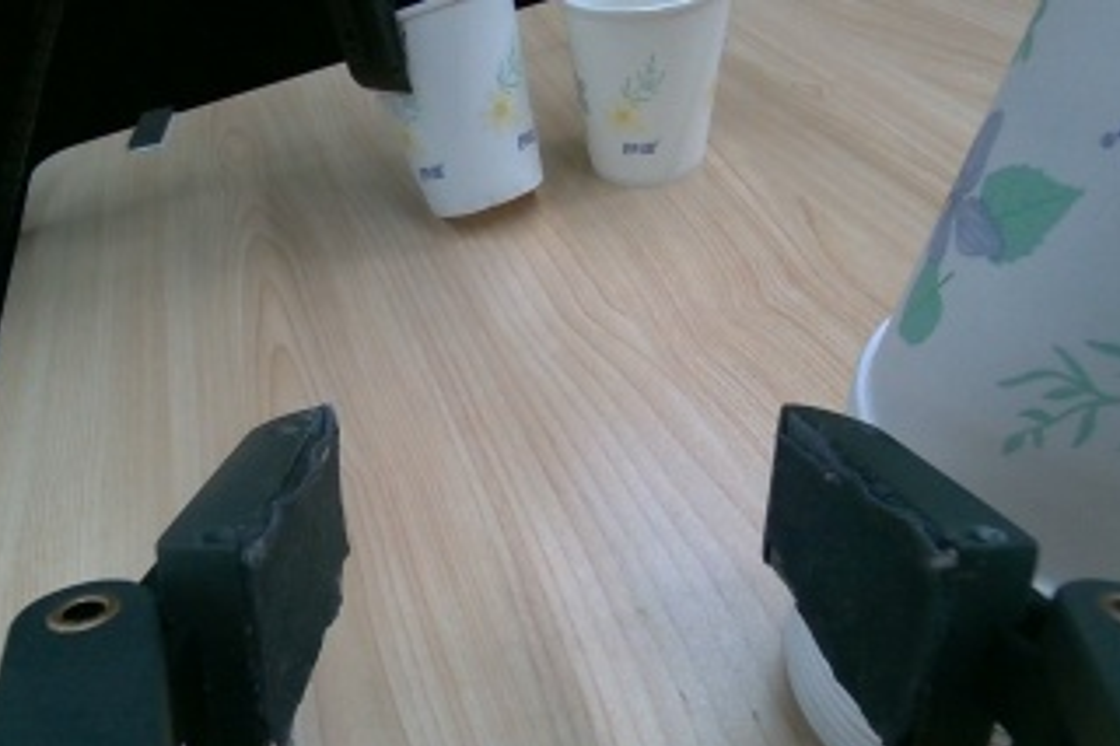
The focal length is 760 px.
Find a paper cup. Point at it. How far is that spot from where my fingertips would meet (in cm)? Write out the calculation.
Where the fingertips would meet: pixel (554, 478), depth ≈ 11.2 cm
Paper cup: pixel (463, 113), depth ≈ 29.9 cm
Forward = object depth - fingertip depth = 29.9 - 11.2 = 18.7 cm
Right of the fingertips ≈ -2.1 cm
Down from the fingertips ≈ -13.0 cm
Distance = √(forward² + right² + down²) = √(18.7² + (-2.1)² + (-13.0)²) = 22.9 cm
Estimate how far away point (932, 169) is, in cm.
31.9
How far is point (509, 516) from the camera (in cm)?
23.5
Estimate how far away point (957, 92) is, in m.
0.354
